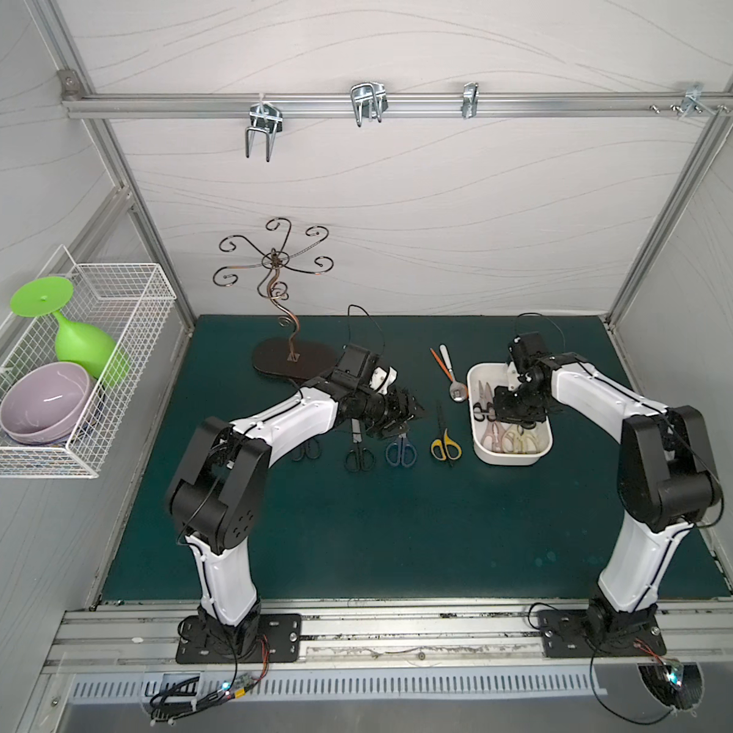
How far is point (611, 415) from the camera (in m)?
0.587
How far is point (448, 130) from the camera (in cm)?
88.3
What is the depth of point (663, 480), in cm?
51.3
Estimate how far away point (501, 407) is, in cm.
88.1
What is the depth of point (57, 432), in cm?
57.5
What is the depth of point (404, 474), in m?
0.953
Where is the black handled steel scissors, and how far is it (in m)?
(360, 457), 0.960 m
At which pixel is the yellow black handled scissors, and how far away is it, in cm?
(445, 448), 97.7 cm
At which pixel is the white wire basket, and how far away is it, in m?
(55, 386), 0.627 m
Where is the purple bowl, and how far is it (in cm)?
(41, 405), 63.1 cm
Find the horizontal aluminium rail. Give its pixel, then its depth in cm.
(641, 104), 80.9 cm
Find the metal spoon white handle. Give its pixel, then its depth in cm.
(457, 390), 108.7 cm
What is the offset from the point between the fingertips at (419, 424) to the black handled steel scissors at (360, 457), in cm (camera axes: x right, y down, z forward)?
-12.1, 8.0, 6.3
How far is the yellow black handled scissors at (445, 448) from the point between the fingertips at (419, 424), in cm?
11.9
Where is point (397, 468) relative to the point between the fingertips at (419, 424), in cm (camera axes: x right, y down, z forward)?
-4.3, 10.3, 6.0
